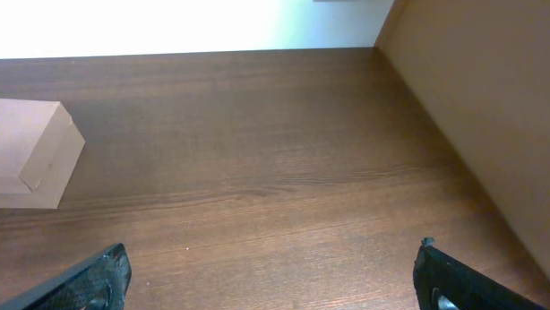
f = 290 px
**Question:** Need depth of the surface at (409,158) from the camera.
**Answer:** 599 mm

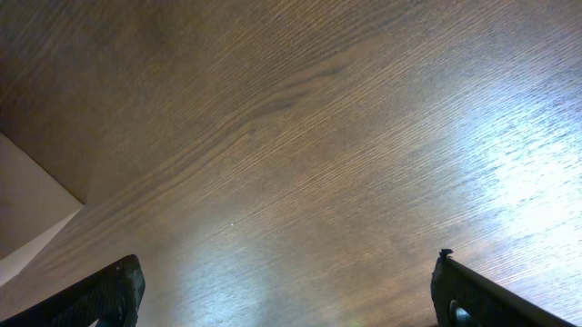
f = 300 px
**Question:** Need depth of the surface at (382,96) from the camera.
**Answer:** 255 mm

